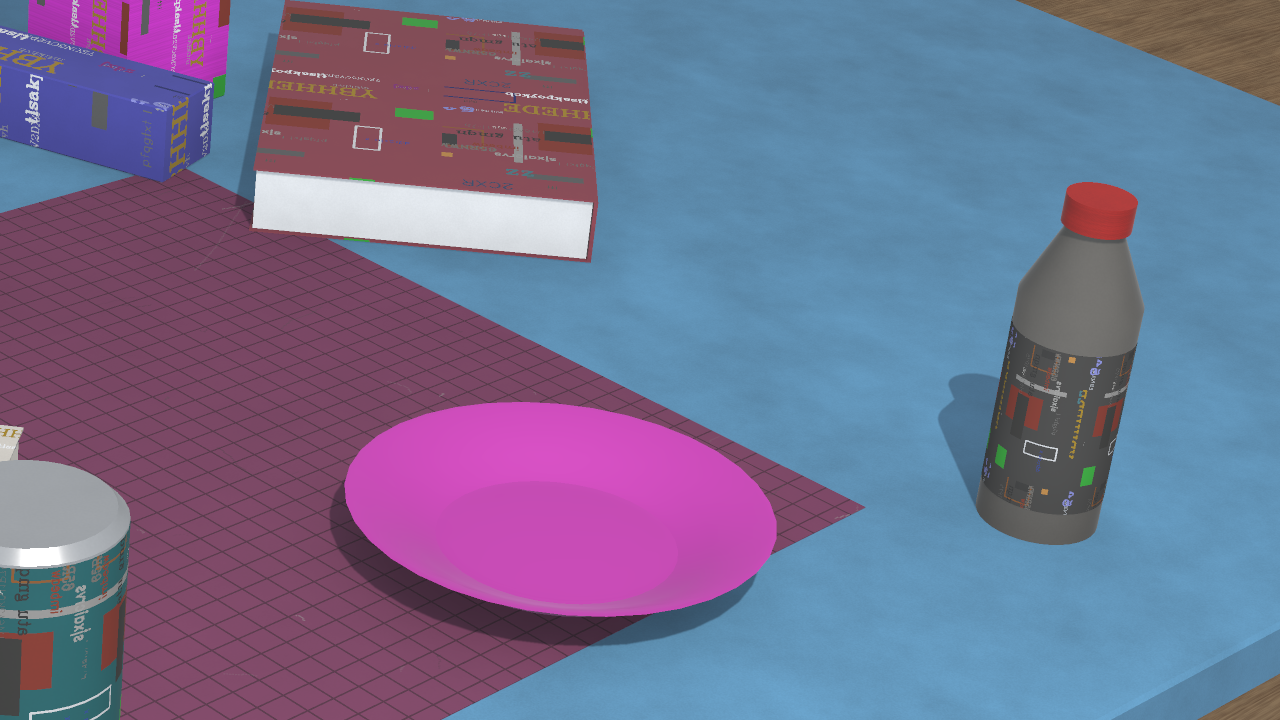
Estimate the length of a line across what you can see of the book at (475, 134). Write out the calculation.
Real span ≈ 17.0 cm
Endpoints: (263, 115), (593, 145)
Span in the image = √((593 − 263)² + (145 − 115)²) = 331 px
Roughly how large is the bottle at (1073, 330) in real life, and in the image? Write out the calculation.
Real span ≈ 15.8 cm
Endpoints: (1032, 542), (1103, 184)
Span in the image = √((1103 − 1032)² + (542 − 184)²) = 365 px
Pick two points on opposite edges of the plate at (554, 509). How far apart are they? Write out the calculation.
Real span ≈ 17.5 cm
Endpoints: (345, 482), (775, 538)
Span in the image = √((775 − 345)² + (538 − 482)²) = 434 px
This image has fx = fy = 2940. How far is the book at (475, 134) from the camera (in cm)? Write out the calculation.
Distance from the camera = focal length × real span ÷ span in the image = 2940 × 17.0 ÷ 331 = 151.0 cm
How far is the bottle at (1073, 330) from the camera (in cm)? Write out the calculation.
Distance from the camera = focal length × real span ÷ span in the image = 2940 × 15.8 ÷ 365 = 127.3 cm
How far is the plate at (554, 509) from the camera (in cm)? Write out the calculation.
Distance from the camera = focal length × real span ÷ span in the image = 2940 × 17.5 ÷ 434 = 118.5 cm
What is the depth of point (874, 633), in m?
1.18
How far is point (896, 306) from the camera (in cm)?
146.6
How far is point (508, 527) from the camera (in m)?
1.21
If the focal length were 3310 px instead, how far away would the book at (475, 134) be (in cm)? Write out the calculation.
Distance from the camera = focal length × real span ÷ span in the image = 3310 × 17.0 ÷ 331 = 170.0 cm
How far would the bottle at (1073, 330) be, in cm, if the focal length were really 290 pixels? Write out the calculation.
Distance from the camera = focal length × real span ÷ span in the image = 290 × 15.8 ÷ 365 = 12.6 cm
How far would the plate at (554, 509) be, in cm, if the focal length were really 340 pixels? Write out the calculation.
Distance from the camera = focal length × real span ÷ span in the image = 340 × 17.5 ÷ 434 = 13.7 cm
